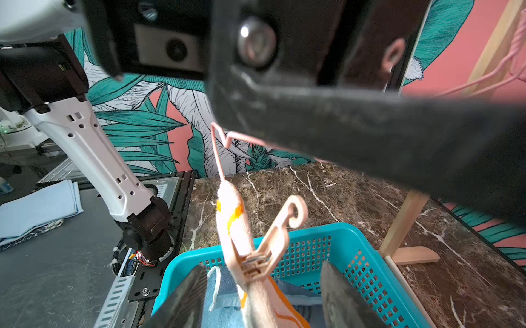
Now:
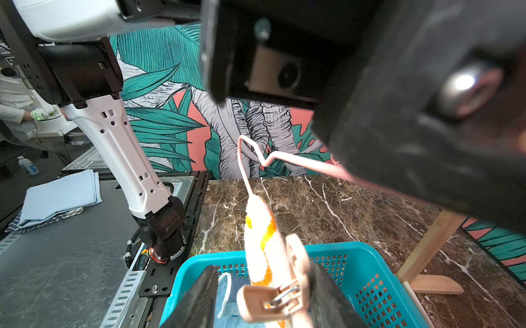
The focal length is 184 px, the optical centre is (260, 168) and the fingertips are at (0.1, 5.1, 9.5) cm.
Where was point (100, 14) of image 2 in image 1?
[46, 6]
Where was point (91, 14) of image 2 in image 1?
[37, 8]
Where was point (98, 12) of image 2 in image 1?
[43, 5]
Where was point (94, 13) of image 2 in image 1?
[40, 7]
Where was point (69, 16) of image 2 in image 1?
[17, 12]
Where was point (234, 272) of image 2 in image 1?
[223, 265]
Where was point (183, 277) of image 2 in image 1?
[172, 275]
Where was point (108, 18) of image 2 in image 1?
[55, 10]
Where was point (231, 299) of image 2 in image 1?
[221, 291]
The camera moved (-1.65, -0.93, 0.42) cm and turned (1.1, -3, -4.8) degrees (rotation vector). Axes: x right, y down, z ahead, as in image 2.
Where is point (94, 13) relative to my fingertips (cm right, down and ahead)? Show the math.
Same point in image 1: (40, 7)
Lens distortion: small
Without the rotation = (40, 7) rotated by (-1.1, 3, 4.8) degrees = (78, 6)
Parallax in x = 78 - 94 = -16 px
Pixels from centre = 78 - 260 = -182 px
Depth = (focal length * move right - pixels from centre * move ahead) / parallax = (184 * (-1.65) - (-182) * 0.42) / (-16) = (-303.6 - (-76.44)) / (-16) = -227.16 / (-16) = 14.2 cm
Right of the camera ≈ -12.9 cm
Down from the camera ≈ -11.2 cm
From the fingertips = (right, down, depth) - fingertips = (-12.9, -11.2, 14.2) - (0.1, 5.1, 9.5) = (-13.0, -16.3, 4.7) cm
Between the fingers? no
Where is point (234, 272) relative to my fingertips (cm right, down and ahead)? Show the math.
Same point in image 1: (223, 265)
Lens distortion: small, but non-square pixels can throw off triangulation
Depth by eye ≈ 32.9 cm
Right of the camera ≈ -4.7 cm
Down from the camera ≈ 17.3 cm
From the fingertips = (right, down, depth) - fingertips = (-4.7, 17.3, 32.9) - (0.1, 5.1, 9.5) = (-4.8, 12.2, 23.4) cm
Between the fingers? no
